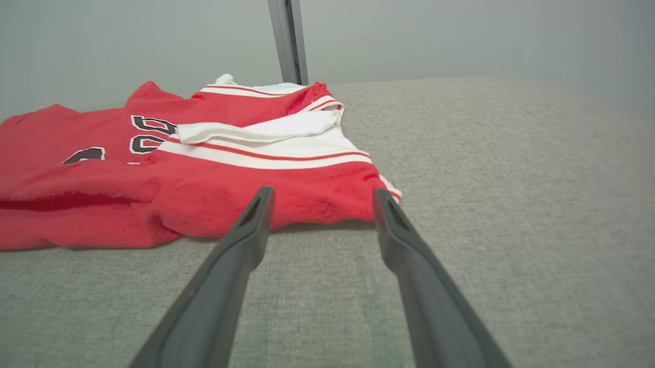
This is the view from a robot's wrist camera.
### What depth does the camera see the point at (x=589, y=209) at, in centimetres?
15.0 centimetres

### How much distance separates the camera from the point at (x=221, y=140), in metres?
0.183 metres

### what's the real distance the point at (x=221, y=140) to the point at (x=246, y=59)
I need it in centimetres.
50.9 centimetres

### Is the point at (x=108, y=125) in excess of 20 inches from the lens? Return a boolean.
false

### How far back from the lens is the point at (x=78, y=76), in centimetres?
64.1 centimetres

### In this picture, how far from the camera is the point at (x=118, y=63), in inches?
24.2 inches

